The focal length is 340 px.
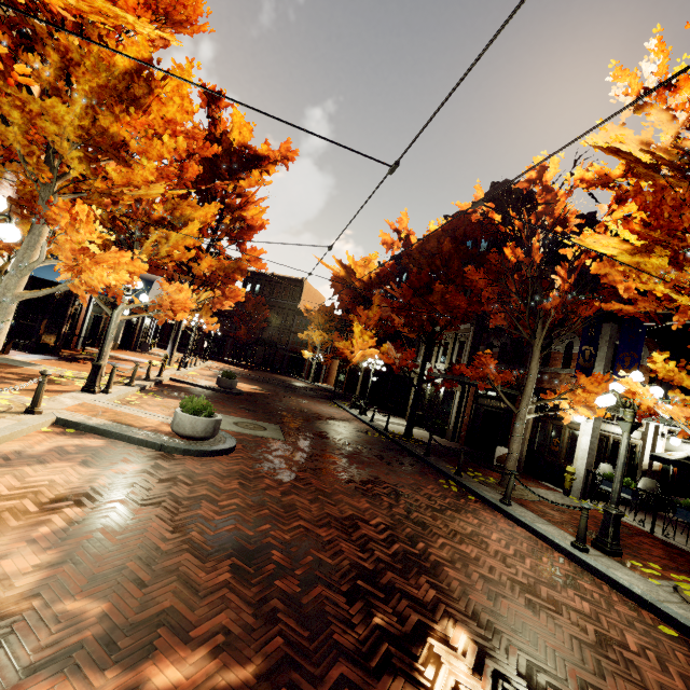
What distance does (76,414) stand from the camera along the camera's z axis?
24.3 ft

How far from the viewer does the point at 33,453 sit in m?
5.43

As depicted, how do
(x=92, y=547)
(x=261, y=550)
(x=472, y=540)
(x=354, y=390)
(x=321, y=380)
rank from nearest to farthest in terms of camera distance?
(x=92, y=547) < (x=261, y=550) < (x=472, y=540) < (x=354, y=390) < (x=321, y=380)

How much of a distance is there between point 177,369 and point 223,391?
5360 millimetres

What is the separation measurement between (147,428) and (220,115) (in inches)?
758

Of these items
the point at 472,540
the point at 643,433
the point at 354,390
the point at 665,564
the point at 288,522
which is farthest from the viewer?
the point at 354,390

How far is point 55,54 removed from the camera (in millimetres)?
5945

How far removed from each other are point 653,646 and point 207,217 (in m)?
15.1

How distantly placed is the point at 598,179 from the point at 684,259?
7.60 feet

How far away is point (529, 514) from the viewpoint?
8188 millimetres

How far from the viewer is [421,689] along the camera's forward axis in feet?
9.37

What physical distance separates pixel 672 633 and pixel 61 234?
36.6ft

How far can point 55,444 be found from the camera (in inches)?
235

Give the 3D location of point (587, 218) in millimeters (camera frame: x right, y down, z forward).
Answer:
(13801, -7223, 19672)

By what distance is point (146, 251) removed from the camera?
11.8m

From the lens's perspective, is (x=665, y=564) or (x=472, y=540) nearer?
(x=472, y=540)

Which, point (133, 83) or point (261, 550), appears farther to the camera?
point (133, 83)

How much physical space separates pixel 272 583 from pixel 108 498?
2.61m

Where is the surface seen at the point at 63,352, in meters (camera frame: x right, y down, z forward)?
(-13.42, 0.33, 16.42)

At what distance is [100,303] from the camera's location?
11633 mm

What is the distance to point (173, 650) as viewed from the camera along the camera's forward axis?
105 inches

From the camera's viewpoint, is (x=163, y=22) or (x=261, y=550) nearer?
(x=261, y=550)

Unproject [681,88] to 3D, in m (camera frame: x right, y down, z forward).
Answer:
(5.86, -4.46, 6.00)
